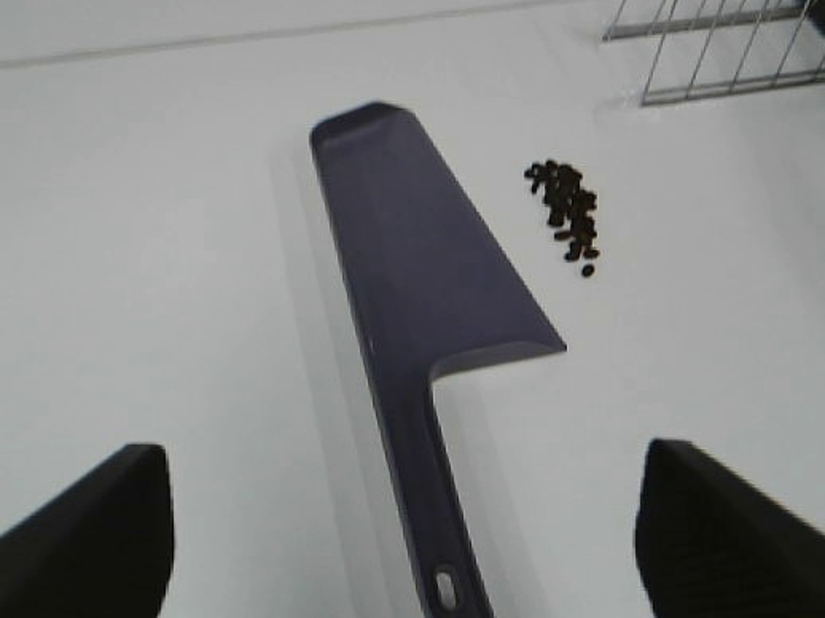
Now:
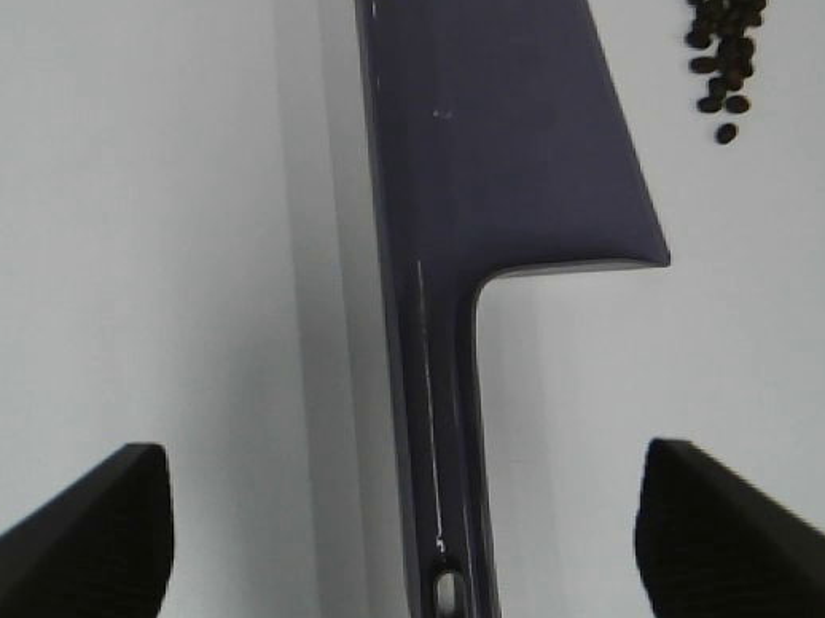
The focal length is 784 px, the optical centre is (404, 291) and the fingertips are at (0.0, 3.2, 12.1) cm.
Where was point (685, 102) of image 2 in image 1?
[556, 257]
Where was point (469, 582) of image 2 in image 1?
[460, 572]
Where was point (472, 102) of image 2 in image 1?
[413, 275]
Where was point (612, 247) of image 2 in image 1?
[521, 337]
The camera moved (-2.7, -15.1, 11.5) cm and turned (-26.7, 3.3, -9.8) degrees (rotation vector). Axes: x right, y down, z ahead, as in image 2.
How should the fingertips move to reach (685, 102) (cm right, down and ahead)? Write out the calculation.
Match in image 1: (556, 257)
Lens distortion: small
With the camera's turn undone = (556, 257) rotated by (26.7, -3.3, 9.8) degrees = (564, -114)
Parallax in y = -114 - 102 = -216 px
Pixels from centre = -114 - 291 = -405 px
Depth = (focal length · move down - pixels from centre · move ahead) / parallax = (784 · (-15.1) - (-405) · 11.5) / (-216) = (-11838.4 - (-4657.5)) / (-216) = -7180.9 / (-216) = 33.2 cm
Right of the camera = (x - centre x) · depth / focal length = (685 - 404) · 33.2 / 784 = 11.9 cm
Down from the camera = (y - centre y) · depth / focal length = (102 - 291) · 33.2 / 784 = -8.0 cm
From the fingertips = (right, down, depth) - fingertips = (11.9, -8.0, 33.2) - (0.0, 3.2, 12.1) = (11.9, -11.2, 21.1) cm
Would closing now pinch that exact spot? no
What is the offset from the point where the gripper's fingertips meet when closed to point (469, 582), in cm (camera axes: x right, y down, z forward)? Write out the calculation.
Match in image 1: (460, 572)
Lens distortion: small
With the camera's turn undone = (460, 572) rotated by (26.7, -3.3, 9.8) degrees = (397, 198)
Parallax in y = 198 - 582 = -384 px
Pixels from centre = 198 - 291 = -93 px
Depth = (focal length · move down - pixels from centre · move ahead) / parallax = (784 · (-15.1) - (-93) · 11.5) / (-384) = (-11838.4 - (-1069.5)) / (-384) = -10768.9 / (-384) = 28.0 cm
Right of the camera = (x - centre x) · depth / focal length = (469 - 404) · 28.0 / 784 = 2.3 cm
Down from the camera = (y - centre y) · depth / focal length = (582 - 291) · 28.0 / 784 = 10.4 cm
From the fingertips = (right, down, depth) - fingertips = (2.3, 10.4, 28.0) - (0.0, 3.2, 12.1) = (2.3, 7.2, 15.9) cm
Would closing now pinch that exact spot? no
